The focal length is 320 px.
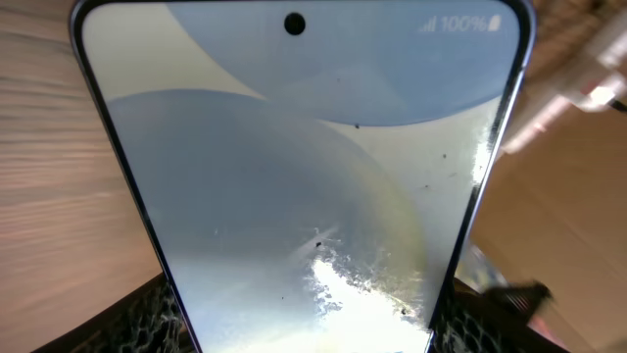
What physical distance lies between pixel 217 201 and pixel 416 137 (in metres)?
0.045

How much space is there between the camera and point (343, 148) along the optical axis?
64 mm

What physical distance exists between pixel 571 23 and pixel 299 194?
1.160 feet

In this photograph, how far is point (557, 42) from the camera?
30.8 centimetres

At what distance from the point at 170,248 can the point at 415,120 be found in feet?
0.211

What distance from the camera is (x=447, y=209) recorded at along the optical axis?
70mm

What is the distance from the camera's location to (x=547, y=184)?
0.773m

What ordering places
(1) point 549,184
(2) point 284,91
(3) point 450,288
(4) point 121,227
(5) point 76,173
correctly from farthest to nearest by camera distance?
(1) point 549,184 → (4) point 121,227 → (5) point 76,173 → (3) point 450,288 → (2) point 284,91

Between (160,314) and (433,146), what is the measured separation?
77mm

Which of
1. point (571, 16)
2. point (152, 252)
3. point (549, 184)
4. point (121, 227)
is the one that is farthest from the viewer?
point (549, 184)

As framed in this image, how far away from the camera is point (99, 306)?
0.233m

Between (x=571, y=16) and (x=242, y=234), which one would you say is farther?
(x=571, y=16)

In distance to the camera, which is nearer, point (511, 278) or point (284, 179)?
point (284, 179)

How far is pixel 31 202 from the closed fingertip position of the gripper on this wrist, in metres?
0.130

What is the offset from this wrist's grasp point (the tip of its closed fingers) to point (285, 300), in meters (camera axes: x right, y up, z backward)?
(-0.007, 0.000, 0.008)

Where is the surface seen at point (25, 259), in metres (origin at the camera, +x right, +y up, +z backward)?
(-0.146, -0.041, -0.159)

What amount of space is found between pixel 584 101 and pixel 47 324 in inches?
22.18

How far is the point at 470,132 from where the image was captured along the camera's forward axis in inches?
2.40

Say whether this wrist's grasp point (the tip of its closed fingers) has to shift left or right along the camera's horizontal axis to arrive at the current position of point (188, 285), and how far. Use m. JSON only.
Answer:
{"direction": "left", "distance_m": 0.032}

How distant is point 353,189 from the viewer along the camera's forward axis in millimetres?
69

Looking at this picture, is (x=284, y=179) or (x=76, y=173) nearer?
(x=284, y=179)

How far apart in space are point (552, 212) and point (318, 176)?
919 mm

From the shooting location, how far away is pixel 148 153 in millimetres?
66

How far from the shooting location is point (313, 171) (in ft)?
0.220

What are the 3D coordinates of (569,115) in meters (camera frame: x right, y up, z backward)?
(0.548, 0.133, -0.675)

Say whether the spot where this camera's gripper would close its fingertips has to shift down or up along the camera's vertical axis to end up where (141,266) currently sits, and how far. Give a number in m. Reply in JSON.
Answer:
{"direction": "down", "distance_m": 0.028}

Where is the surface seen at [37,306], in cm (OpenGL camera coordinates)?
(-17.1, -8.0, -19.4)
